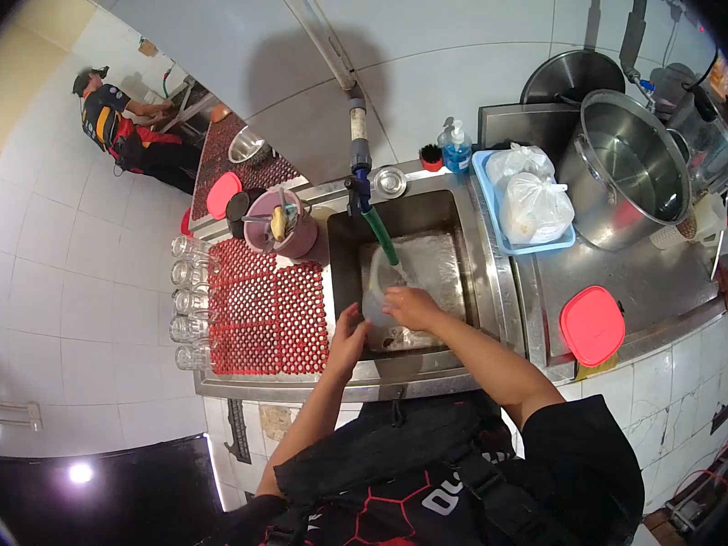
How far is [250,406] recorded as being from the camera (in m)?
1.711

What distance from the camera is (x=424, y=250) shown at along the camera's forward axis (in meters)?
0.929

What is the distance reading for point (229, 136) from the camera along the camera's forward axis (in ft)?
3.362

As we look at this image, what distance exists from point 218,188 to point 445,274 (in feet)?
2.906

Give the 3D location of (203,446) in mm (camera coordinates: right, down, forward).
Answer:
(-1253, 1365, 1626)

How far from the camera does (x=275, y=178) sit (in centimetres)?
85.8

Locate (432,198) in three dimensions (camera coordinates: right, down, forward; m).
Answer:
(0.240, -0.259, 0.933)

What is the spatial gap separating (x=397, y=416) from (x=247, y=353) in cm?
62.1

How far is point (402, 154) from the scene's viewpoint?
2.295 ft

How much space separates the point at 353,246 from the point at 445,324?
54.6 cm

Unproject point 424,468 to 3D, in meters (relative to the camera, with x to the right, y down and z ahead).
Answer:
(0.060, 0.189, 0.219)

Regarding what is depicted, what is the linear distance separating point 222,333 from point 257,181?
52.9cm

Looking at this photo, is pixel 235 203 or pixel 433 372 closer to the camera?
pixel 433 372

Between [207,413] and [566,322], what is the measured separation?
95.57 inches

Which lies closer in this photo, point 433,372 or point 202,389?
point 433,372

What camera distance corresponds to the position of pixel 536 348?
507mm

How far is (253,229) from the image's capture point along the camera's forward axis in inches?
27.18

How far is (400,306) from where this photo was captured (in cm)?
57.4

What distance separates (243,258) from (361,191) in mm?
585

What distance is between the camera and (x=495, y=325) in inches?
22.94
